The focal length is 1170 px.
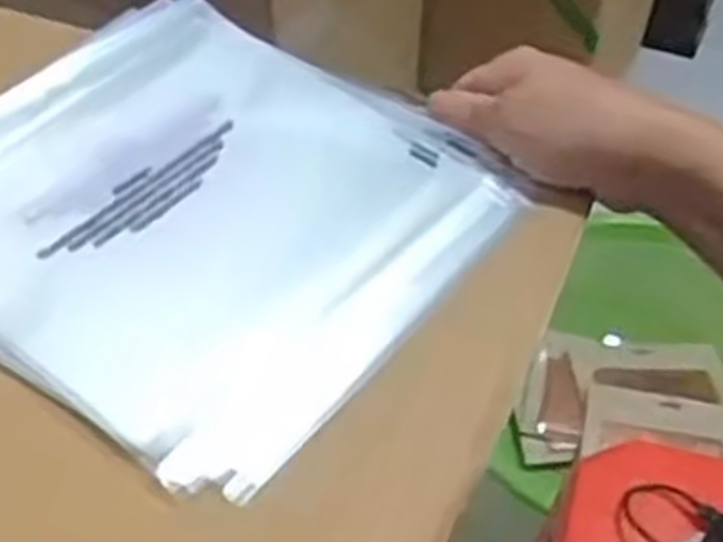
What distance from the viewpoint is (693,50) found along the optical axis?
2158mm

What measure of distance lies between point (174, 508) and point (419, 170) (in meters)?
0.198

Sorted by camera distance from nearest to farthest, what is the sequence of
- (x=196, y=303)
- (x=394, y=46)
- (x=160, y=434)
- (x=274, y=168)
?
(x=160, y=434)
(x=196, y=303)
(x=274, y=168)
(x=394, y=46)

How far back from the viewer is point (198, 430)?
0.449 meters

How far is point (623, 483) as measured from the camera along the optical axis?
889 mm

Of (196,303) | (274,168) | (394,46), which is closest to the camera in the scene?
(196,303)

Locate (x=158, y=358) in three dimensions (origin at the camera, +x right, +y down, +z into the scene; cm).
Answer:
(-8.2, 3.5, 47.1)

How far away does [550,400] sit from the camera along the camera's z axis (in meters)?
1.455

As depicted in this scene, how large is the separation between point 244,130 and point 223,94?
0.023 meters

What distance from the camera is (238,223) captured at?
0.525 metres

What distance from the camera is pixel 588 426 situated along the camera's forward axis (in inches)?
55.52

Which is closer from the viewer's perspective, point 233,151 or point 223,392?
point 223,392

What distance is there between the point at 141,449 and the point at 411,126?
206mm

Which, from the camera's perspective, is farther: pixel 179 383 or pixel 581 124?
pixel 581 124

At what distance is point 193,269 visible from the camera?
1.663 feet

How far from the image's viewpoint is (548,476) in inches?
55.26

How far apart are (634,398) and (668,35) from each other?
93.6cm

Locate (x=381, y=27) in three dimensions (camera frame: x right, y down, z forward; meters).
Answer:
(0.025, -0.308, 1.484)

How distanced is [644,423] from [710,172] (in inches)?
37.20

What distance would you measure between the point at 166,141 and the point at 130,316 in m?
0.100

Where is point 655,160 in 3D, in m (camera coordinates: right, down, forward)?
(0.125, -0.047, 0.506)

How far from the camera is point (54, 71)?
0.581 m
